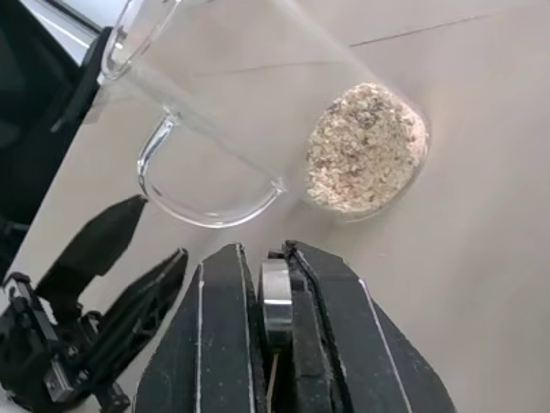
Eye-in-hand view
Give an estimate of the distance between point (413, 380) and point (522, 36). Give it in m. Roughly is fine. around 0.20 meters
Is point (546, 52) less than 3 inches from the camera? no
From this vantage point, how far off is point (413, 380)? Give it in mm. around 64 millimeters
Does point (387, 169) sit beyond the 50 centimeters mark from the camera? no
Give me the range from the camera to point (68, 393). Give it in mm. around 226 millimeters
